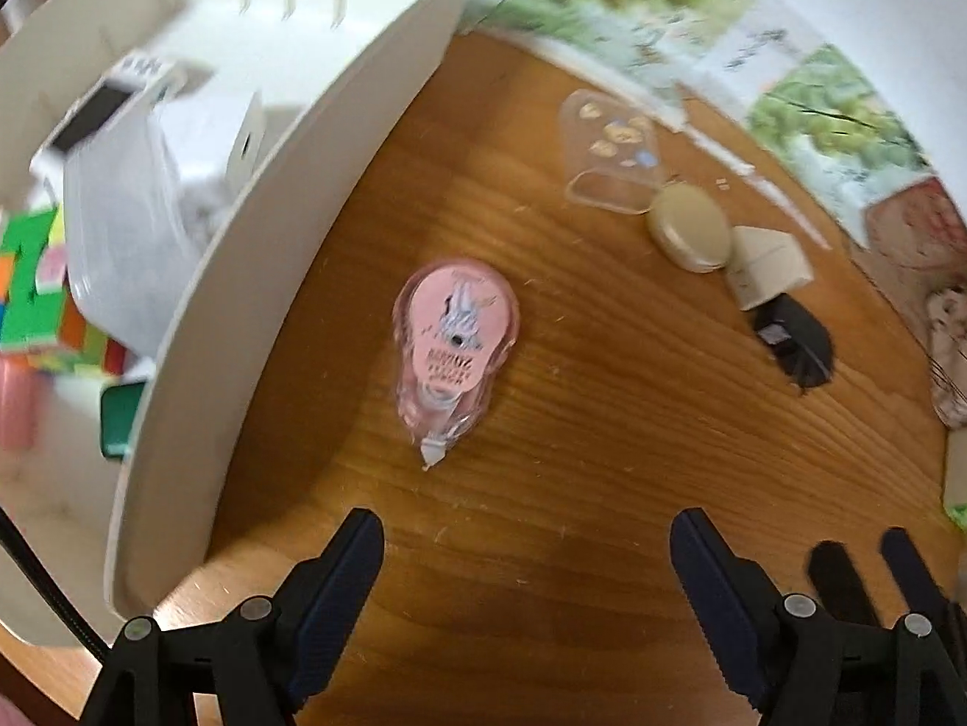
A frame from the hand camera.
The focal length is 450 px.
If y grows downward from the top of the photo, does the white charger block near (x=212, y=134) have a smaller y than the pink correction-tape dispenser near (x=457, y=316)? Yes
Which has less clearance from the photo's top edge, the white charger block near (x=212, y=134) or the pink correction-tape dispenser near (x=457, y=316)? The white charger block
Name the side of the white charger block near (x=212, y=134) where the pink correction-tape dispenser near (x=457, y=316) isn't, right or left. Left
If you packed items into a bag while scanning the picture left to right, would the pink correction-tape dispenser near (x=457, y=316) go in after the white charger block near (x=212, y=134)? Yes
